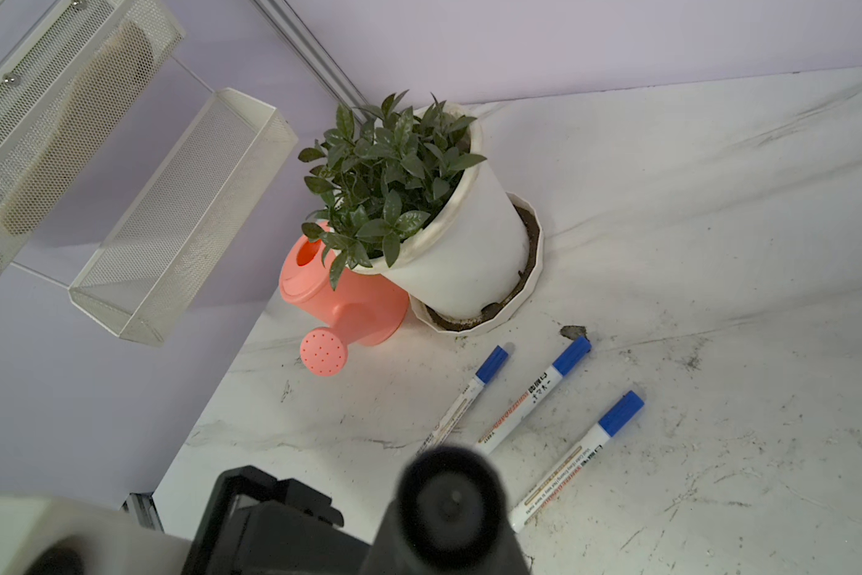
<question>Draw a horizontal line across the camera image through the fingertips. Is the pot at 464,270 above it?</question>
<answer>yes</answer>
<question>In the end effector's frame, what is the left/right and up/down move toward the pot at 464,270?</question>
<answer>right: 1.9 centimeters and down: 6.4 centimeters</answer>
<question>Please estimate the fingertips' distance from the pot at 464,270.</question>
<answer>~27.7 centimeters</answer>
